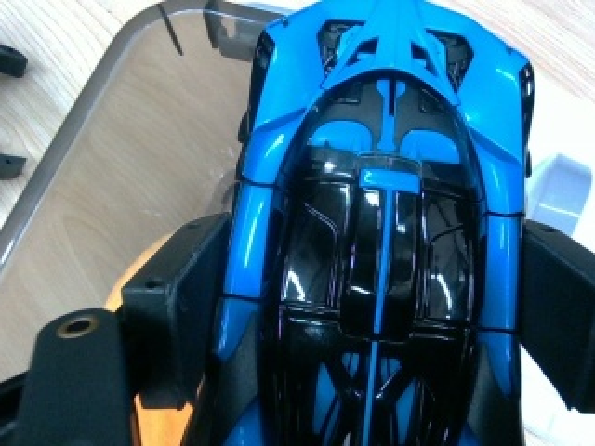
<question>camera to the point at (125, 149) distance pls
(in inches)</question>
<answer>12.3</answer>
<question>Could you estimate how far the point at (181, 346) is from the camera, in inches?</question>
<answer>2.7</answer>
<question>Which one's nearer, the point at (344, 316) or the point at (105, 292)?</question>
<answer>point at (344, 316)</answer>
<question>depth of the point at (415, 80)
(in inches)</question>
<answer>3.5</answer>
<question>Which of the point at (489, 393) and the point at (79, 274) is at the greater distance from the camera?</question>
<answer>point at (79, 274)</answer>
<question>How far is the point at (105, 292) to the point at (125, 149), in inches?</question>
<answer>4.3</answer>
